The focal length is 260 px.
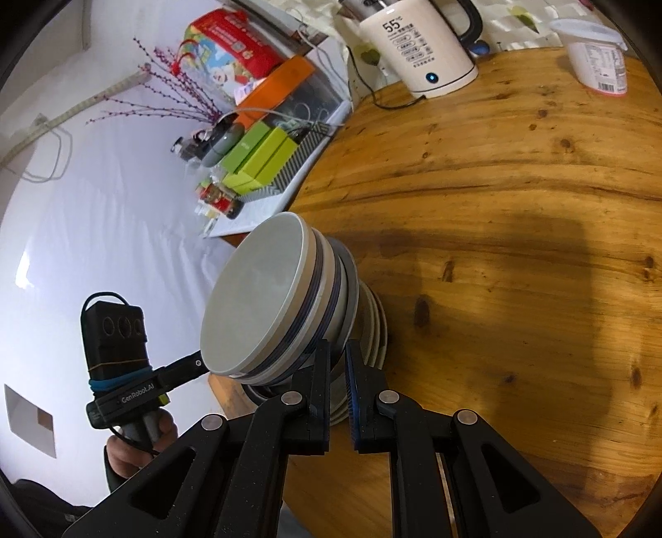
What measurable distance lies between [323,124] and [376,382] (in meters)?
0.641

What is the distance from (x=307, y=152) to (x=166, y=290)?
906 millimetres

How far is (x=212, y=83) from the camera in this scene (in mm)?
653

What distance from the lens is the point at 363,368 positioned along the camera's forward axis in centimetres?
9.2

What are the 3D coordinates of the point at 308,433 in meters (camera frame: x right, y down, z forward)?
(-0.006, 0.045, 0.065)

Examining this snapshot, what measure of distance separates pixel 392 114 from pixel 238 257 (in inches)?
15.22

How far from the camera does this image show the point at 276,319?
0.368ft

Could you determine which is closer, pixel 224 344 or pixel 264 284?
pixel 224 344

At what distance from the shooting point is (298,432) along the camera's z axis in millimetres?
66

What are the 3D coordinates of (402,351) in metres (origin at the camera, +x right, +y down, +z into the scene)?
(0.054, 0.053, 0.182)

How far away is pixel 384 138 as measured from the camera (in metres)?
0.350

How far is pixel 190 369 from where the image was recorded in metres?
0.166

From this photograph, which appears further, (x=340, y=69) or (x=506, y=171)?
(x=340, y=69)

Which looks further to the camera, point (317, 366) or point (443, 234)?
point (443, 234)

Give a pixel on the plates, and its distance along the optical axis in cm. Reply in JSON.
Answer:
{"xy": [377, 331], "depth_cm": 17.0}

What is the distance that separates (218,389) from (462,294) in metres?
0.366

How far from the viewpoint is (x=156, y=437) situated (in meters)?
0.157

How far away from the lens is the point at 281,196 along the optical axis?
1.763 ft
